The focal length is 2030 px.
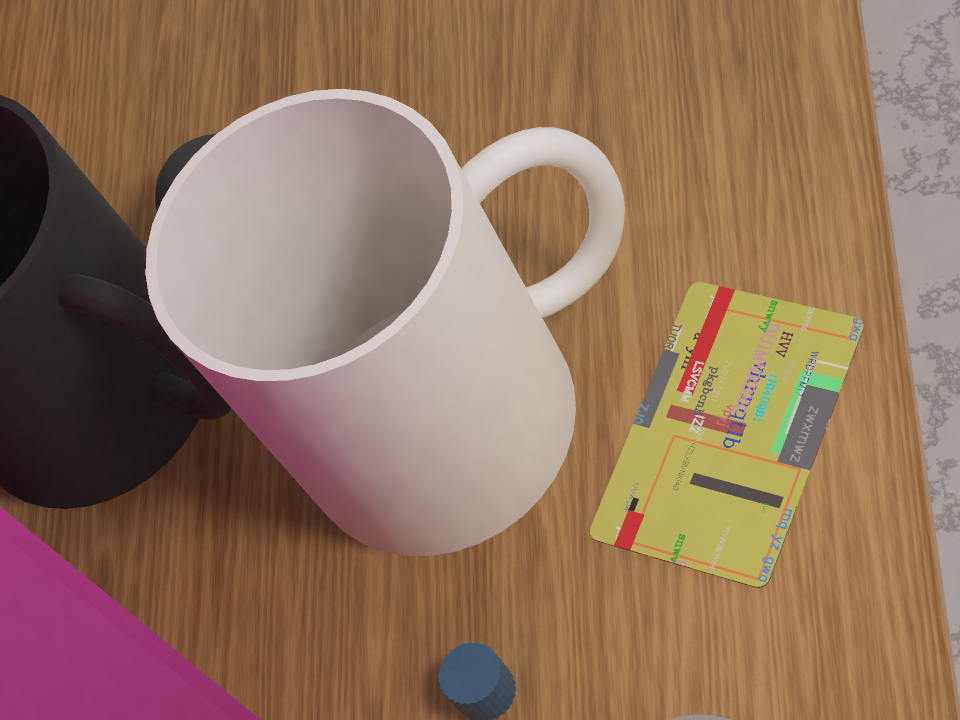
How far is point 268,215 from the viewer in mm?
562

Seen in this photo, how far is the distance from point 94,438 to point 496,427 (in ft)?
0.427

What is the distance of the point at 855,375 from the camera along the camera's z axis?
0.574 meters

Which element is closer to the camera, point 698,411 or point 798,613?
point 798,613

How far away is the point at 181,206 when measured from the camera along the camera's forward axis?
53.2 cm

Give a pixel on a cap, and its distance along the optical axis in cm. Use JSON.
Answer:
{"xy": [477, 681], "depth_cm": 54.7}

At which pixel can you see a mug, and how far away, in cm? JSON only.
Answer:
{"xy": [336, 268], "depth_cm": 59.5}

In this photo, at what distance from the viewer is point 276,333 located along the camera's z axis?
1.934 ft

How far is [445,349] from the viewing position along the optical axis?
50.7 cm

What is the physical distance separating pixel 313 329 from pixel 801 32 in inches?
7.05

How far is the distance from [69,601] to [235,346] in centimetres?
18.3

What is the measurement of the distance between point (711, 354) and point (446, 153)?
12.1 centimetres

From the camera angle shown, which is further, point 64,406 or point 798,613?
point 64,406

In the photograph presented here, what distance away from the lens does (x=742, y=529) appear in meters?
0.561

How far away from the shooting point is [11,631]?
1.247 ft

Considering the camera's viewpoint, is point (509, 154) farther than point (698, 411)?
No

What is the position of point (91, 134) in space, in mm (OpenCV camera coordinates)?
(-134, -78, 700)

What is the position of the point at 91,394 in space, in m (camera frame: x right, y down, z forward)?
(-0.112, 0.010, 0.585)

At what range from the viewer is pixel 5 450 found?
594mm
